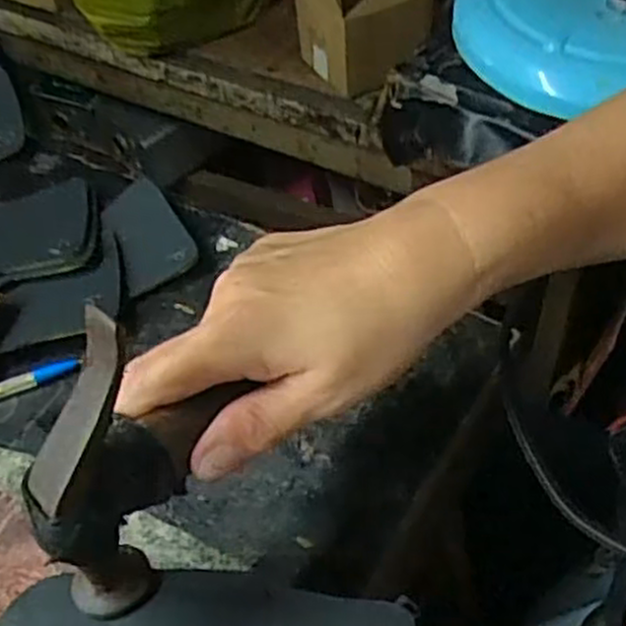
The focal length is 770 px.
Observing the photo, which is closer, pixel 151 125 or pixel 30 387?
pixel 30 387

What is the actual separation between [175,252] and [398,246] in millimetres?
213

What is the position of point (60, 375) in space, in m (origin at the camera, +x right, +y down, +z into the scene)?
(-0.135, 0.034, 0.413)

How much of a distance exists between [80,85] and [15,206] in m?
0.896

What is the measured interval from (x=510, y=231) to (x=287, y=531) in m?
0.165

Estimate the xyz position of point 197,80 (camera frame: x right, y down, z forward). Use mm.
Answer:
(-168, -336, 1165)

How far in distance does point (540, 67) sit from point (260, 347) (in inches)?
19.90

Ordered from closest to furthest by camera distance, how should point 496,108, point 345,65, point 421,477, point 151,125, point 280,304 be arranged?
1. point 280,304
2. point 421,477
3. point 496,108
4. point 345,65
5. point 151,125

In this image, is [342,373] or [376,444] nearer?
[342,373]

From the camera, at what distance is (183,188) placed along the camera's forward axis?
138.4 centimetres

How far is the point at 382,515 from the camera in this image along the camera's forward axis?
13.38 inches

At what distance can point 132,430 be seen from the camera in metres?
0.262

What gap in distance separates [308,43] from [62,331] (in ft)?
2.491

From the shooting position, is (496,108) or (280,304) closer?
(280,304)

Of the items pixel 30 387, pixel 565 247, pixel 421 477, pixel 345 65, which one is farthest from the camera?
pixel 345 65

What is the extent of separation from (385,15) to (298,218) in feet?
1.468

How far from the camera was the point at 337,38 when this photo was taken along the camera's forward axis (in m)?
0.976

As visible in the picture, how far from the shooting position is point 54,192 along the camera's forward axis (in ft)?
1.694

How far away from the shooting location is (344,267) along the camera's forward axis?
269 mm

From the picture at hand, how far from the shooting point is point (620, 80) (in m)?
0.638

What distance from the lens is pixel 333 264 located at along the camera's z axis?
27.2 centimetres

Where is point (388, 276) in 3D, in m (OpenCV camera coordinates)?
(0.026, -0.012, 0.264)

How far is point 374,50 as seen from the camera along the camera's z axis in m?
0.975
